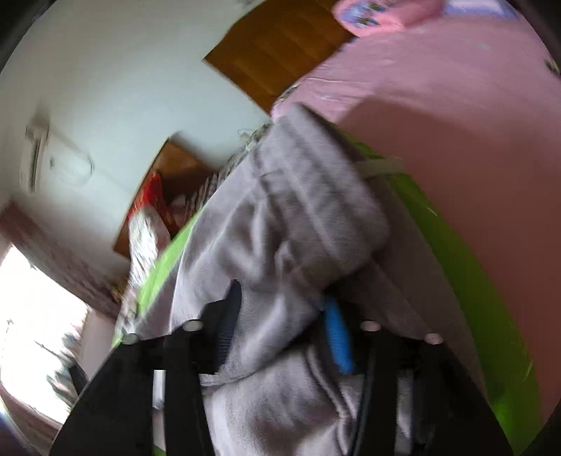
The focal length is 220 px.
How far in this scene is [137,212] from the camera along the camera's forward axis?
1359 mm

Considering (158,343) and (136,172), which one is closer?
(158,343)

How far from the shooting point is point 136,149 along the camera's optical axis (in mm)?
1334

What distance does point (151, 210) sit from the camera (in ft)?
4.329

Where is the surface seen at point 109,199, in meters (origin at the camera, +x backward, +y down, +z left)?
(-1.547, -0.315, 1.613)

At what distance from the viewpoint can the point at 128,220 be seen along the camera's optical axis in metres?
1.684

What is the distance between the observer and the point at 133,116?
1.165m

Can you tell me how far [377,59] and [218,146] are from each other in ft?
4.120

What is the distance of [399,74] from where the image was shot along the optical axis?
36.0cm

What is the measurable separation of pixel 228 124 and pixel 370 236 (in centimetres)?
154.3

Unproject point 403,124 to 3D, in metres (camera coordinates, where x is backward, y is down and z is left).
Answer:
(-0.292, -0.185, -0.209)

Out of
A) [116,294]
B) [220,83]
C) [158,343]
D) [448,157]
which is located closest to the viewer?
[158,343]

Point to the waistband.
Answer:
[322,196]

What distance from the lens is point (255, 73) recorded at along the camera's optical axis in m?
1.038

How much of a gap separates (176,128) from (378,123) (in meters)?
1.463

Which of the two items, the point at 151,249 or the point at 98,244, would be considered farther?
the point at 98,244

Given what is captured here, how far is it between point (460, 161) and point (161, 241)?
1.430 metres

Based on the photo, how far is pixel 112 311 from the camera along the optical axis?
1.746 m
